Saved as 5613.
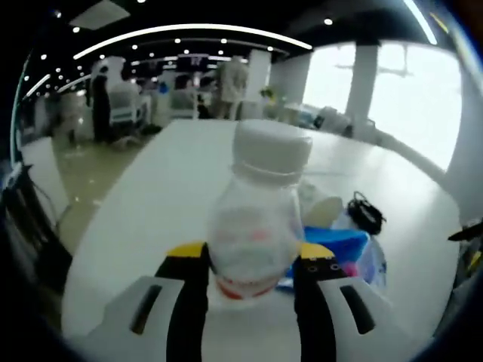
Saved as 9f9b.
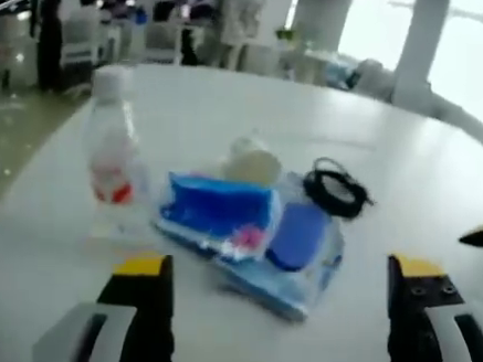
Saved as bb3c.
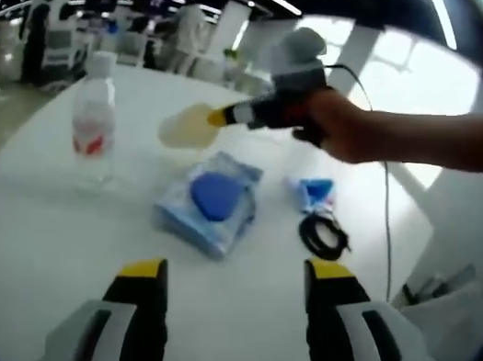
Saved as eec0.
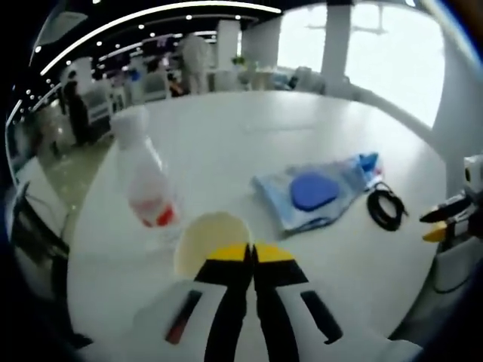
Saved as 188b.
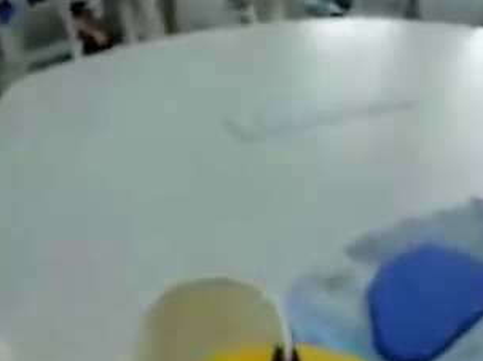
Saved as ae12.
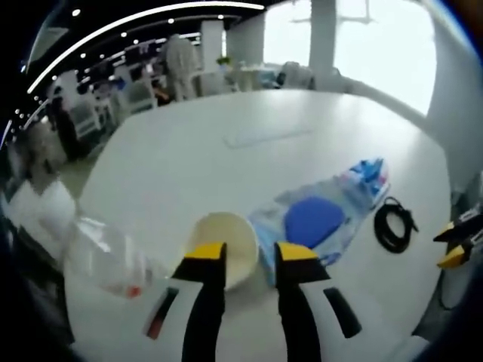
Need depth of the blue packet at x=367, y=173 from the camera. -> The blue packet at x=367, y=173 has a depth from the camera of 0.255 metres.
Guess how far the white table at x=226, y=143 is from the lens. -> The distance from the camera to the white table at x=226, y=143 comes out to 0.401 metres.
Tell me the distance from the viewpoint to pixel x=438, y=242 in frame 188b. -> Relative to the camera, pixel x=438, y=242 in frame 188b sits at a depth of 0.216 metres.
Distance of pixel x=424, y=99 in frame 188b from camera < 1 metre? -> Yep.
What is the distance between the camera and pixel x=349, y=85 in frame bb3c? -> The depth of pixel x=349, y=85 in frame bb3c is 2.341 metres.
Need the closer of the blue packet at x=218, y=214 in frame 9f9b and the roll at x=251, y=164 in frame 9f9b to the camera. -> Comparing the blue packet at x=218, y=214 in frame 9f9b and the roll at x=251, y=164 in frame 9f9b, the smaller distance from the camera belongs to the blue packet.
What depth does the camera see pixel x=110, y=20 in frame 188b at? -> The estimated depth of pixel x=110, y=20 in frame 188b from the camera is 2.211 metres.
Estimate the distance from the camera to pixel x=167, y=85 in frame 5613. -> The distance between the lens and pixel x=167, y=85 in frame 5613 is 2.702 metres.
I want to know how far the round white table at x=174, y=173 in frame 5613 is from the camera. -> Seen from the camera, the round white table at x=174, y=173 in frame 5613 lies at a depth of 0.334 metres.
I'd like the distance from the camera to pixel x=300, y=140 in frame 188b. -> Pixel x=300, y=140 in frame 188b lies at roughly 0.364 metres from the camera.
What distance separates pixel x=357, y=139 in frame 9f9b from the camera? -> The depth of pixel x=357, y=139 in frame 9f9b is 0.572 metres.
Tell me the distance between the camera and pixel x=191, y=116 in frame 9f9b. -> Seen from the camera, pixel x=191, y=116 in frame 9f9b lies at a depth of 0.510 metres.
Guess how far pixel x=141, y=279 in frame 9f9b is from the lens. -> Relative to the camera, pixel x=141, y=279 in frame 9f9b sits at a depth of 0.084 metres.
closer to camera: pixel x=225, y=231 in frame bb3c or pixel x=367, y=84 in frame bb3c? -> Between pixel x=225, y=231 in frame bb3c and pixel x=367, y=84 in frame bb3c, the one more in the foreground is pixel x=225, y=231 in frame bb3c.
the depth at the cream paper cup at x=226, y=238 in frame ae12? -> The estimated depth of the cream paper cup at x=226, y=238 in frame ae12 from the camera is 0.127 metres.
